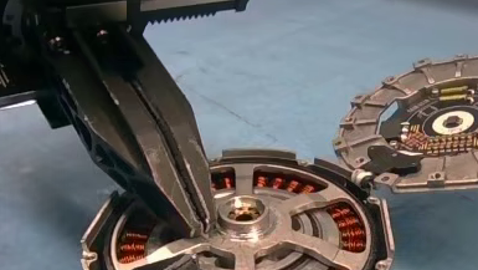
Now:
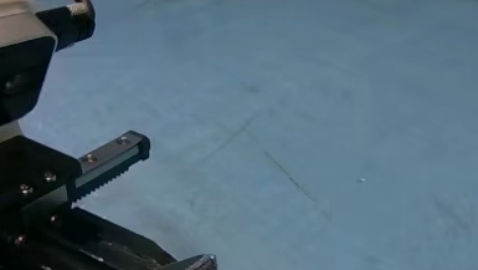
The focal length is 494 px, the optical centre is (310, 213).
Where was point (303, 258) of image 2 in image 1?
hidden
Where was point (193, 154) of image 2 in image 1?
hidden
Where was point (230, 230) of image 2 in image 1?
hidden
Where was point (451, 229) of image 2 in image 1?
hidden
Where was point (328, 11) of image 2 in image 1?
hidden
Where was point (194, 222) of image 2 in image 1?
hidden
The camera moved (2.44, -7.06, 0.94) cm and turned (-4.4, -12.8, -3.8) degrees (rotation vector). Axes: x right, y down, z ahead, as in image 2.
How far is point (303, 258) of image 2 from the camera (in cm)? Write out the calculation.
Match in image 1: hidden, so can't triangulate
Estimated depth ≈ 24.0 cm
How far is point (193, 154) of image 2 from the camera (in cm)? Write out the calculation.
Match in image 1: hidden, so can't triangulate
Estimated depth ≈ 31.8 cm
